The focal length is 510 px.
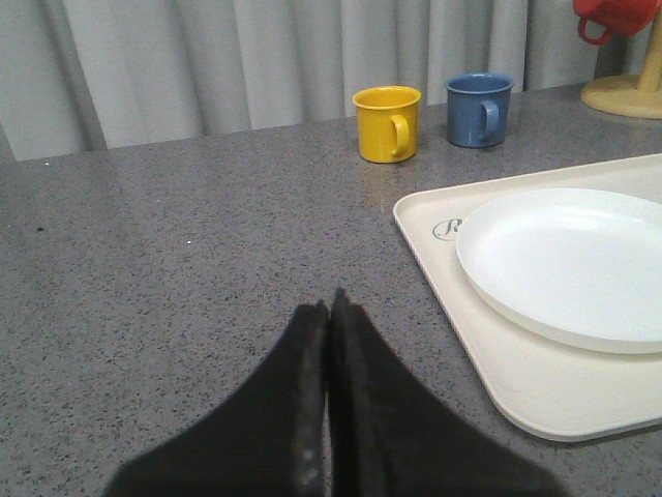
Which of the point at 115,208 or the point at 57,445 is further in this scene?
the point at 115,208

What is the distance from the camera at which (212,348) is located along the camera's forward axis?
34.9 centimetres

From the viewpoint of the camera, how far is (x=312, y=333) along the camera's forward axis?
0.329ft

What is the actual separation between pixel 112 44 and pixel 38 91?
11.7 cm

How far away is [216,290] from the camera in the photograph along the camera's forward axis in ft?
1.329

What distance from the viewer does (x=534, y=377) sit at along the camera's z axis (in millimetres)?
303

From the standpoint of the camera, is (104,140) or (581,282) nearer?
(581,282)

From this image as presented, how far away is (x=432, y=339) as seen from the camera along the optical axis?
0.339m

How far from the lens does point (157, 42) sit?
25.79 inches

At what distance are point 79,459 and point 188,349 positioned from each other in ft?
0.296

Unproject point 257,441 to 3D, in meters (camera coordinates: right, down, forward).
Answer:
(-0.009, 0.027, 0.063)

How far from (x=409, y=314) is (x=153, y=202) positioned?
1.072 feet

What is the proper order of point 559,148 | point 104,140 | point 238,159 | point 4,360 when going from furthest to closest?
point 104,140
point 238,159
point 559,148
point 4,360

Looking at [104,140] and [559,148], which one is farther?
[104,140]

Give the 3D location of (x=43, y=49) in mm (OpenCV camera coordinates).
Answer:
(-361, -221, 641)

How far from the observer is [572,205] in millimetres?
451

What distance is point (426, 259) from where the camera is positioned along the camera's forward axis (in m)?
0.417

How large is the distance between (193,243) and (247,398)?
41.2 cm

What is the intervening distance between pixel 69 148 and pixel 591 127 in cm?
68.6

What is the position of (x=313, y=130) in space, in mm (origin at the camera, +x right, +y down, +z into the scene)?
(-25, -132, 711)

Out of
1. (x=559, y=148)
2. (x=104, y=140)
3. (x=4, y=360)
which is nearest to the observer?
(x=4, y=360)

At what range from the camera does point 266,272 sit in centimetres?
42.0

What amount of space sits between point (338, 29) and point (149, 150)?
1.009ft
